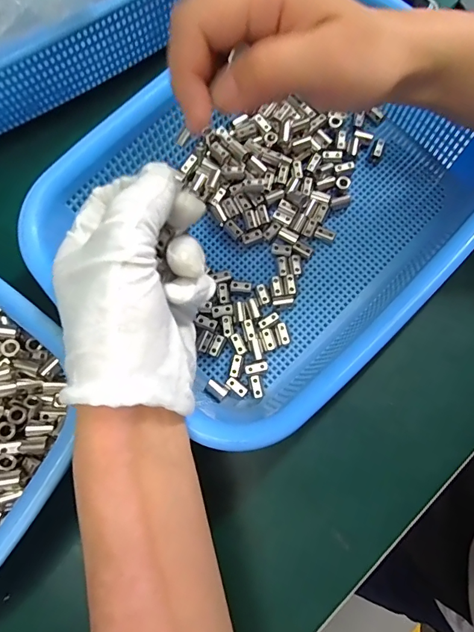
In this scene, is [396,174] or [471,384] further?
[396,174]

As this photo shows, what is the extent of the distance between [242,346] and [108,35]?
245 mm

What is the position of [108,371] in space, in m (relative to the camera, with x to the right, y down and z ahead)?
(-0.049, 0.021, 0.161)

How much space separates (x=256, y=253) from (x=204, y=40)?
0.157m

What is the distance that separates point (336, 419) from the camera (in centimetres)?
27.9

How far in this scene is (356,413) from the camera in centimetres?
27.7

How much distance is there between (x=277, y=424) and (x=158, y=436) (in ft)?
0.205

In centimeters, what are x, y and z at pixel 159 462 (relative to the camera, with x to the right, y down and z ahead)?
(-3.3, 6.4, 18.1)

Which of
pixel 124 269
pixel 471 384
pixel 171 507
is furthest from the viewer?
pixel 471 384

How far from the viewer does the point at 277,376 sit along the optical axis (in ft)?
0.917

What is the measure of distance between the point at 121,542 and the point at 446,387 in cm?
21.7

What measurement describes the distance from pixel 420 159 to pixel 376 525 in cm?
26.6

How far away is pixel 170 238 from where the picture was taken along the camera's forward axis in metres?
0.209

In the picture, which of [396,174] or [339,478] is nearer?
[339,478]

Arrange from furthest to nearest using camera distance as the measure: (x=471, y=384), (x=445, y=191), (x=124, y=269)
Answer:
(x=445, y=191) → (x=471, y=384) → (x=124, y=269)

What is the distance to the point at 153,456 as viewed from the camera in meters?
0.179

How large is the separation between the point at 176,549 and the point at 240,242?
7.89 inches

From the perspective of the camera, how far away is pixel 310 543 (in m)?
0.263

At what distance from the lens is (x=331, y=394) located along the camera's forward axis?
0.708 feet

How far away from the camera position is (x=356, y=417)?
0.277 meters

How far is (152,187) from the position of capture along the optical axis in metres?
0.177

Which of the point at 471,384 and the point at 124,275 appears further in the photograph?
the point at 471,384

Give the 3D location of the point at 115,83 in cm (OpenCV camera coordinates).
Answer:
(-9.9, -19.1, 34.9)
